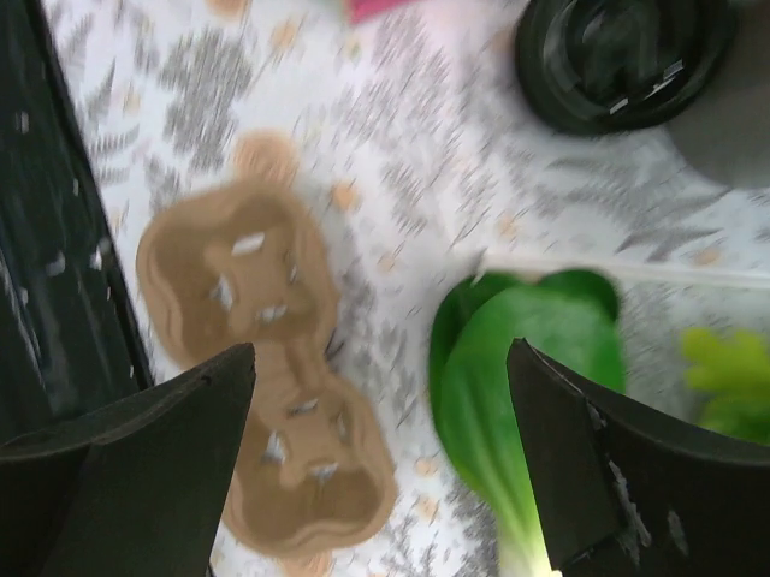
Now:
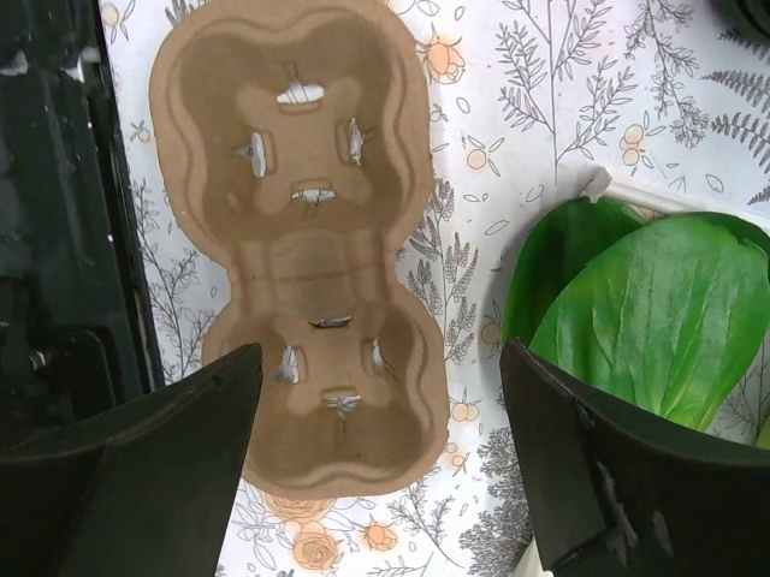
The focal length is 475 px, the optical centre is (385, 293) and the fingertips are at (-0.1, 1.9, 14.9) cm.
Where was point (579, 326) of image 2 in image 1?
[470, 380]
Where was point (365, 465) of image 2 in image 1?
[338, 521]
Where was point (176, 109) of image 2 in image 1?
[155, 278]
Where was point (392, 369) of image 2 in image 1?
[349, 439]
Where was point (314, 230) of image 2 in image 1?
[268, 340]
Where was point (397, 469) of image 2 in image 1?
[363, 521]
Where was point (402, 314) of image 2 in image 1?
[338, 395]
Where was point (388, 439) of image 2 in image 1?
[354, 497]
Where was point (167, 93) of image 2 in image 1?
[148, 269]
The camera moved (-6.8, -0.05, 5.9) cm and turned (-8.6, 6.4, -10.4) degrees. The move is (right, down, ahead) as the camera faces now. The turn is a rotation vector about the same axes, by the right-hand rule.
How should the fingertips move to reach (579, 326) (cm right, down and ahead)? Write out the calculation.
Same point in image 1: (470, 380)
Lens distortion: small
Without the rotation = (470, 380) rotated by (8.6, -6.4, 10.4) degrees = (405, 316)
Disparity in x = 405 - 579 = -174 px
Pixels from centre = 405 - 385 = 20 px
Depth = (focal length * move right - pixels from centre * move ahead) / disparity = (475 * (-6.8) - 20 * 5.9) / (-174) = (-3230 - 118) / (-174) = -3348 / (-174) = 19.2 cm
Right of the camera = (x - centre x) * depth / focal length = (579 - 385) * 19.2 / 475 = 7.8 cm
Down from the camera = (y - centre y) * depth / focal length = (326 - 293) * 19.2 / 475 = 1.3 cm
Offset = (right, down, depth) - fingertips = (7.8, 1.3, 19.2) - (-0.1, 1.9, 14.9) = (7.9, -0.6, 4.3) cm
Would closing now pinch that exact spot? no
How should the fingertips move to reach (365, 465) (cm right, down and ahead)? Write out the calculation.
Same point in image 1: (338, 521)
Lens distortion: small
Without the rotation = (338, 521) rotated by (8.6, -6.4, 10.4) degrees = (255, 426)
Disparity in x = 255 - 365 = -110 px
Pixels from centre = 255 - 385 = -130 px
Depth = (focal length * move right - pixels from centre * move ahead) / disparity = (475 * (-6.8) - (-130) * 5.9) / (-110) = (-3230 - (-767)) / (-110) = -2463 / (-110) = 22.4 cm
Right of the camera = (x - centre x) * depth / focal length = (365 - 385) * 22.4 / 475 = -0.9 cm
Down from the camera = (y - centre y) * depth / focal length = (465 - 293) * 22.4 / 475 = 8.1 cm
Offset = (right, down, depth) - fingertips = (-0.9, 8.1, 22.4) - (-0.1, 1.9, 14.9) = (-0.8, 6.2, 7.5) cm
Would closing now pinch that exact spot? no
